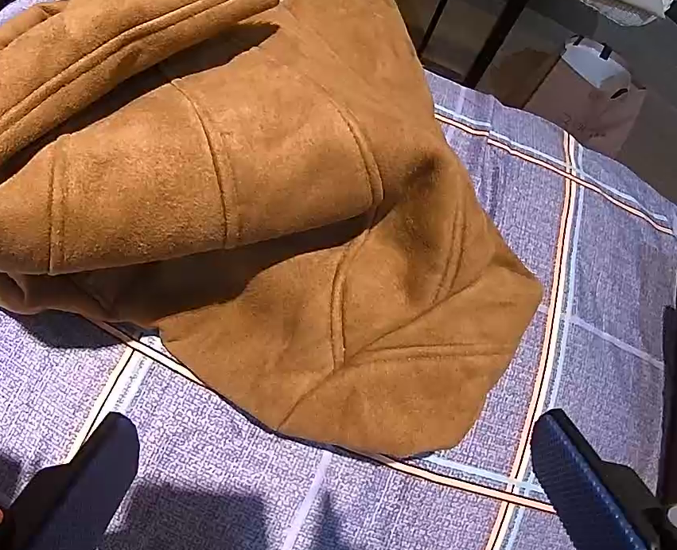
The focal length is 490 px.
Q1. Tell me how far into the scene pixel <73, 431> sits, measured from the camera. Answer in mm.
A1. 295

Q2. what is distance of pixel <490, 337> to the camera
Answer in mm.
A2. 297

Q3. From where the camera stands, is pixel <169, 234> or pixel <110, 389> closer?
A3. pixel <169, 234>

